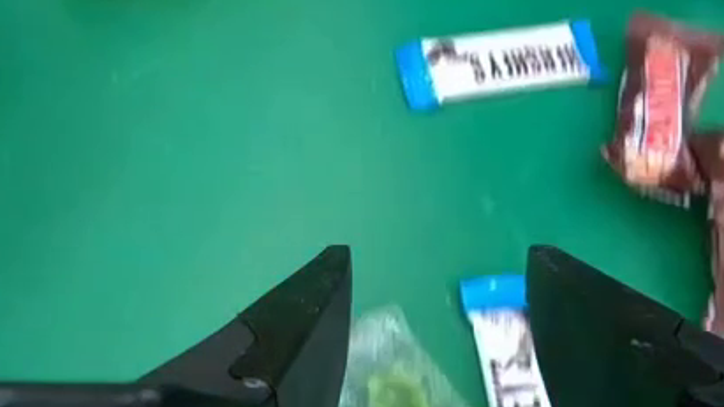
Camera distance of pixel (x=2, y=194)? Somewhere near 8.7 in.
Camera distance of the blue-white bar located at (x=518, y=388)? Somewhere near 7.6 in.
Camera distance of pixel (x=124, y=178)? Somewhere near 8.9 in.
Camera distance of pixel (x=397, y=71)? Somewhere near 10.0 in.
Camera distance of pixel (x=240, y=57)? Somewhere near 10.0 in.
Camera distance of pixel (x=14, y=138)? Somewhere near 9.1 in.
